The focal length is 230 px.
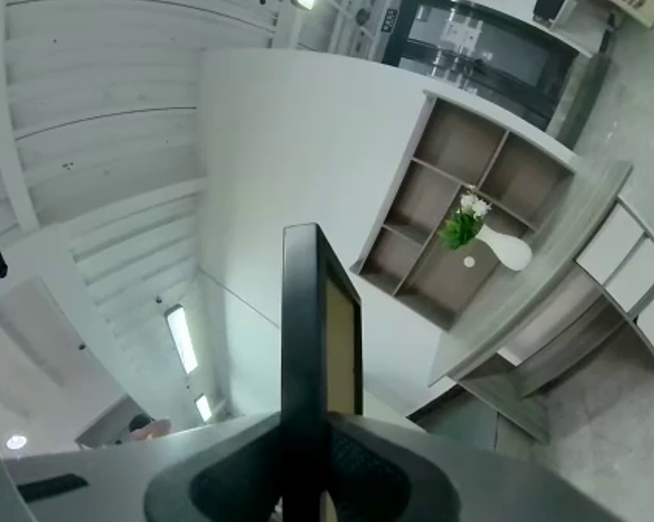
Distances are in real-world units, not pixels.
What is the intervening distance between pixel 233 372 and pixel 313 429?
3.868 metres

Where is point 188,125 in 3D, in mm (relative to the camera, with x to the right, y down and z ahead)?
(-1048, -1100, 1588)

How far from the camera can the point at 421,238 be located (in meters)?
1.064

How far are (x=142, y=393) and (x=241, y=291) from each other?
1889 millimetres

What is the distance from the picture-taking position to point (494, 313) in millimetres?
732

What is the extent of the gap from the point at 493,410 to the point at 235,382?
3774 millimetres

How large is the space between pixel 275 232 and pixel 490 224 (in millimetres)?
1276

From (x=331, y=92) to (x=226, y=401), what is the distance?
534.6 cm

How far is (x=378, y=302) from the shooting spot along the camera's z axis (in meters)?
1.410

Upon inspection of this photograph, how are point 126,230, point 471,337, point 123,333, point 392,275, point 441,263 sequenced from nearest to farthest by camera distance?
point 471,337 < point 441,263 < point 392,275 < point 126,230 < point 123,333

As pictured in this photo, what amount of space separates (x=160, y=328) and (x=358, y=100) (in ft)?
9.224

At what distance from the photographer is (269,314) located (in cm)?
208.5

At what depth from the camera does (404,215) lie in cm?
112.9

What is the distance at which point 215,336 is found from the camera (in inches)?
118.99

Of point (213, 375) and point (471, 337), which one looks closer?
point (471, 337)

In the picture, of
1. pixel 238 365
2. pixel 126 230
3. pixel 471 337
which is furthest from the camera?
pixel 238 365

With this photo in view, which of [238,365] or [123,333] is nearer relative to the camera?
[123,333]

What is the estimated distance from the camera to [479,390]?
0.814 m

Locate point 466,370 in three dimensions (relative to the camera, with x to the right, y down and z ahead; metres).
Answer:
(0.549, 0.404, 0.775)

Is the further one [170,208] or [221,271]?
[221,271]

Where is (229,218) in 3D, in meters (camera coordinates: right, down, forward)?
(-0.790, -0.364, 1.840)

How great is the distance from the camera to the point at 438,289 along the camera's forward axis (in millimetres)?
1170

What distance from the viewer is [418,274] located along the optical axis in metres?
1.200
